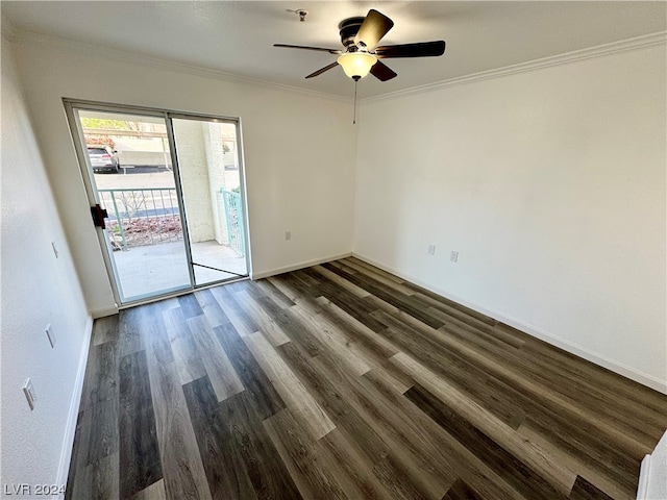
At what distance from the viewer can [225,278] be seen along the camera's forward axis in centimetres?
344

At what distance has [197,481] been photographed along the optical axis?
132 centimetres

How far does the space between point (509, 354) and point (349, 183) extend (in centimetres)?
294

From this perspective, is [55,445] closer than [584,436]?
Yes

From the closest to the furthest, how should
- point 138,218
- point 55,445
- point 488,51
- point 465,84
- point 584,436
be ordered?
point 55,445
point 584,436
point 488,51
point 465,84
point 138,218

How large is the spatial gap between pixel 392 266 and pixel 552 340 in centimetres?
191

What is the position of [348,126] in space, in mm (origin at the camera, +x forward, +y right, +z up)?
(3816, 219, 1787)

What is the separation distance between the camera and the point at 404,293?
10.7 ft

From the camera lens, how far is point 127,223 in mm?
3768

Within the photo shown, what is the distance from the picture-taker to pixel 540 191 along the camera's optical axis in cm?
231

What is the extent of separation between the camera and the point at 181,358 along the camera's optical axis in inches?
83.5

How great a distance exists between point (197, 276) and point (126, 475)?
7.83 feet

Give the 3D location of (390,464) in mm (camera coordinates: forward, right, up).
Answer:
(1420, 306, -1153)

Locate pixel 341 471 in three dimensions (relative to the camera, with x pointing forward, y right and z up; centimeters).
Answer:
(138, 4, -116)

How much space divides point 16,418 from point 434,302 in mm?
3148

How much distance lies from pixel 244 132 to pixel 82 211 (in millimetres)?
1691

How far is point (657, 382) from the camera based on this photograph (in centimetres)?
195

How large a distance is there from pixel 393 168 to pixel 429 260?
1.31 meters

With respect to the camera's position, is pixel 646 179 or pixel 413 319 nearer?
pixel 646 179

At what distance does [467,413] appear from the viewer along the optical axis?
172 cm

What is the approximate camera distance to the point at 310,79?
283 centimetres

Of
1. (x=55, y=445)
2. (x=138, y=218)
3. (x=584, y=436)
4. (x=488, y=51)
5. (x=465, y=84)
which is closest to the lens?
(x=55, y=445)

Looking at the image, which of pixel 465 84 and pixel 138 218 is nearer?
pixel 465 84
